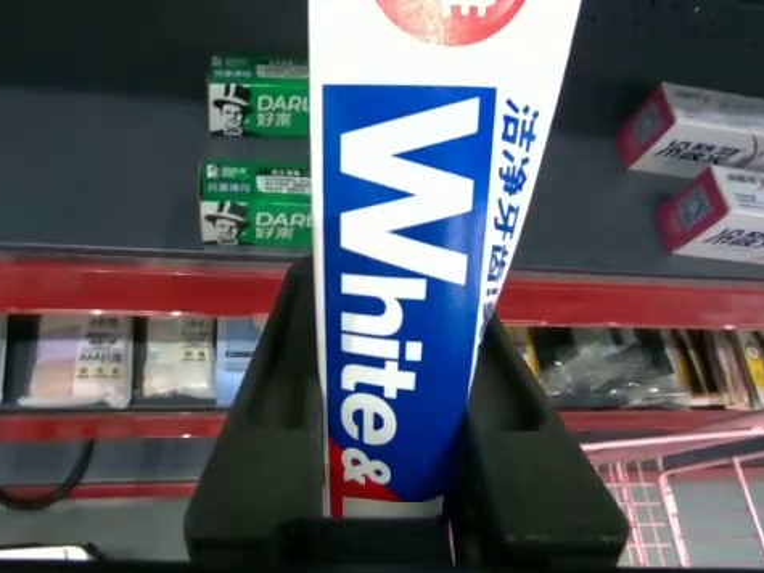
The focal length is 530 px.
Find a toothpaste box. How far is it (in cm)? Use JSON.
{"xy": [748, 216], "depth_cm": 38.8}
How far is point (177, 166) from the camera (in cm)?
37.6
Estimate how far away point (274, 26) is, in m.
0.466
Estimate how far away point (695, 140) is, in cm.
44.5
